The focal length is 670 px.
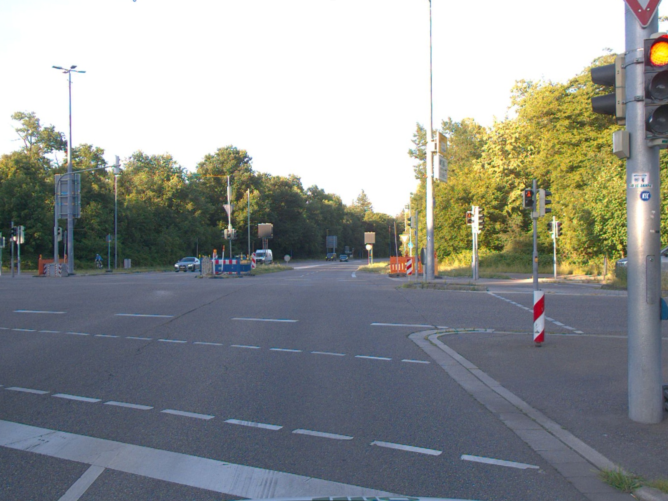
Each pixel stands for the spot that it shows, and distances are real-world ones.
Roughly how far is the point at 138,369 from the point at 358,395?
121 inches

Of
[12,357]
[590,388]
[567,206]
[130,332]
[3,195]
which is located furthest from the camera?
[3,195]

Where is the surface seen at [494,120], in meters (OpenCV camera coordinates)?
(15.80, -12.23, 66.57)

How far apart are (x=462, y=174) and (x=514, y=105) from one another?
11032 millimetres

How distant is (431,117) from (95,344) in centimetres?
2615

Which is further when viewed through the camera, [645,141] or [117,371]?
[117,371]

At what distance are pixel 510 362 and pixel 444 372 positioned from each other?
3.83ft

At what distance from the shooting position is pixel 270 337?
11.2 meters

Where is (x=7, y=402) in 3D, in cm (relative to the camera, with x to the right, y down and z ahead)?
(-325, 144, 669)

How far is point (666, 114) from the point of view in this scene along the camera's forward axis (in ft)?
18.5

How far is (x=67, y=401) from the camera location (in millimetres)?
6692

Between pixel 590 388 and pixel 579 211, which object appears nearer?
pixel 590 388

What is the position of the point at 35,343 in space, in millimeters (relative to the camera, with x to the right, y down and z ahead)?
(-4751, 1418, 10721)

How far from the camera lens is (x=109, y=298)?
20.2 metres

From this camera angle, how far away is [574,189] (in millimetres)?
46500

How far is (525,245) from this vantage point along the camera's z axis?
56.0 metres

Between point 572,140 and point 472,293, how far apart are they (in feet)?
114

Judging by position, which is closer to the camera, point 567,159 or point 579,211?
point 579,211

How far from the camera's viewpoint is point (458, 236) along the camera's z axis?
59452 mm

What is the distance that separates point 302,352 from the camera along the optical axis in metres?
9.59

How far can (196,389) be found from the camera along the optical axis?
23.8ft

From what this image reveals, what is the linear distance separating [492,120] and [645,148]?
208ft

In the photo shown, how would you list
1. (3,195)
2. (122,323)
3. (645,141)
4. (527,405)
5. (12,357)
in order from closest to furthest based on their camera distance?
(645,141)
(527,405)
(12,357)
(122,323)
(3,195)
